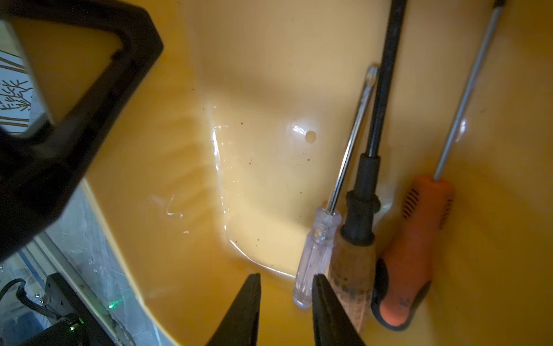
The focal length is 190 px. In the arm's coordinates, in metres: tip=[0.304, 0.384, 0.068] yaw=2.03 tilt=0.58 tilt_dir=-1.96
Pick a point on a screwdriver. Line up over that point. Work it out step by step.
Screwdriver: pixel (319, 242)
Going straight down, the gripper lands at: (301, 255)
Gap right in the picture ≈ 0.012 m
Gap up in the picture ≈ 0.011 m
Picture right, in the arm's axes = (cos(yaw), sin(yaw)) = (cos(2.03), sin(2.03)) = (-0.443, 0.896)
Picture up, in the arm's axes = (-sin(yaw), cos(yaw)) = (-0.896, -0.443)
Move = gap right × picture right + gap up × picture up = 0.012 × (-0.443, 0.896) + 0.011 × (-0.896, -0.443) = (-0.015, 0.006) m
Goal = tip + move = (0.304, 0.384) + (-0.015, 0.006) = (0.289, 0.390) m
Length of the move = √((-0.015)² + 0.006²) = 0.016 m
Lined up to begin with (within 0.02 m)? 0.016 < 0.02, so yes
